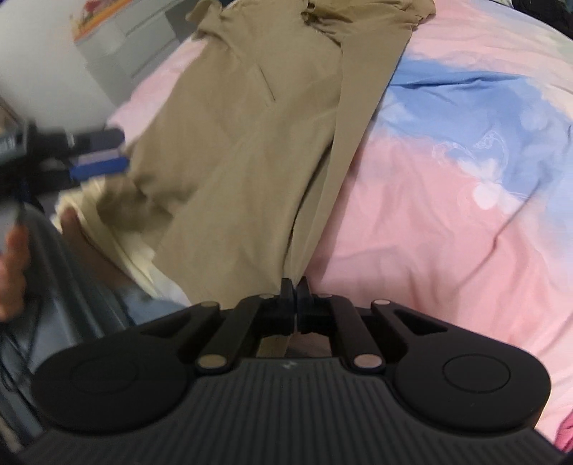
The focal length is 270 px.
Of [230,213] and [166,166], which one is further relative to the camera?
[166,166]

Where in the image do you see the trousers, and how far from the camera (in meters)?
(251, 136), 0.253 meters

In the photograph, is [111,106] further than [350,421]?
Yes

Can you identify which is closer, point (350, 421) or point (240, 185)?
point (350, 421)

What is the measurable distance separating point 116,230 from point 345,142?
11.07 inches

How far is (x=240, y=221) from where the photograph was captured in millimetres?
220

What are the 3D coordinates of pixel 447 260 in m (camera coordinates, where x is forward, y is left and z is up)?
(0.177, -0.121, -0.030)

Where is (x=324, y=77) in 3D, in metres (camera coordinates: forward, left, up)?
(0.279, -0.040, 0.171)

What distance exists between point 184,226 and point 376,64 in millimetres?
291

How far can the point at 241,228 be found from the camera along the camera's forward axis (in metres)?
0.218

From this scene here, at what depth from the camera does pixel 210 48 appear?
38.6cm

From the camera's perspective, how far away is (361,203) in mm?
213

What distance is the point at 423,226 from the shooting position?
0.193 meters

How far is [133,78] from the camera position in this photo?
37.07 inches

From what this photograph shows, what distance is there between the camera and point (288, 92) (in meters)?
0.275

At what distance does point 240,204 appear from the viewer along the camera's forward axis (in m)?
0.225

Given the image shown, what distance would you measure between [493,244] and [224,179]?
0.246m

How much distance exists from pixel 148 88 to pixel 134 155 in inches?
7.89
